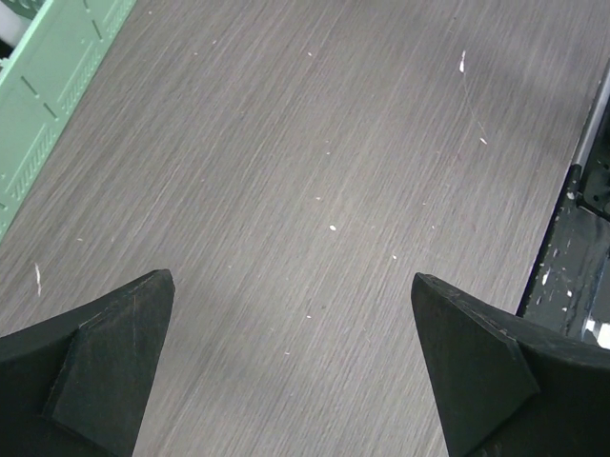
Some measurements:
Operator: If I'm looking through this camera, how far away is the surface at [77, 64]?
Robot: 32.5 cm
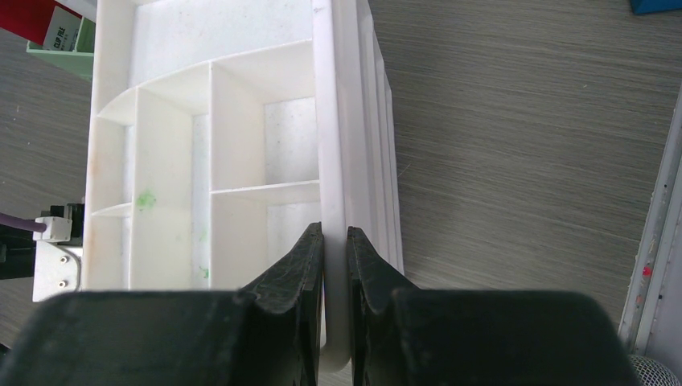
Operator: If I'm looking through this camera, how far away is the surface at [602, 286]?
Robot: 32.1 cm
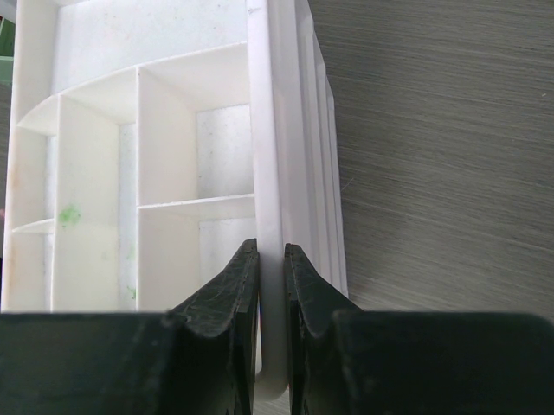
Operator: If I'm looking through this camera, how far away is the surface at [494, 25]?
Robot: 35.7 cm
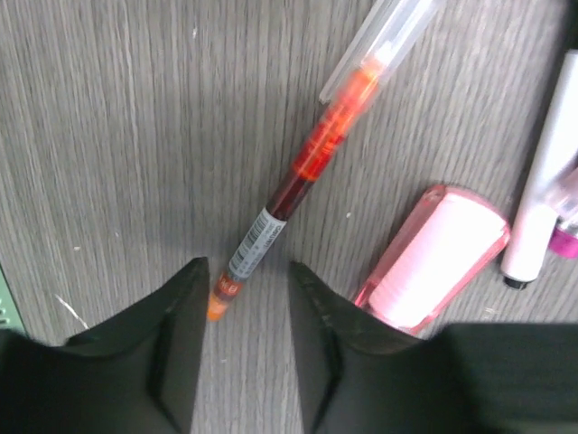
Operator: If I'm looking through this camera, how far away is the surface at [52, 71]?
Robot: 13.3 cm
